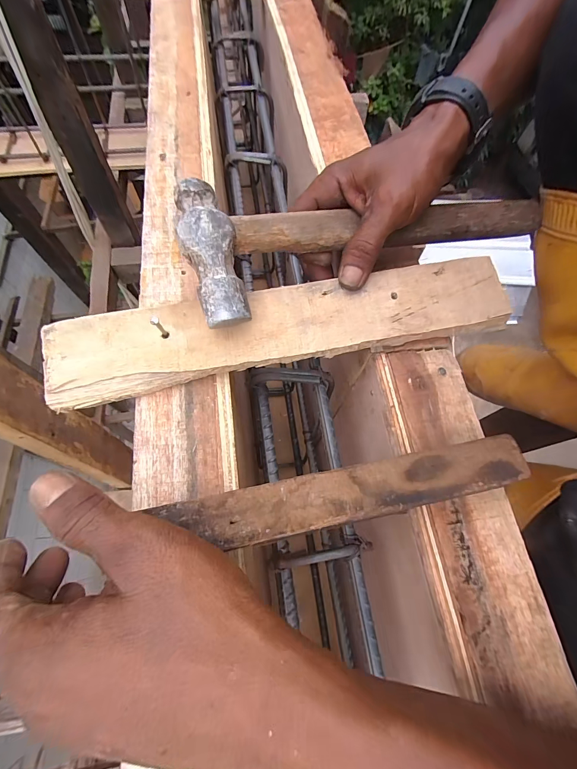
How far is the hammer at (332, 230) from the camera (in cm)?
25.3
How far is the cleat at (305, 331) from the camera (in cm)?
24.6
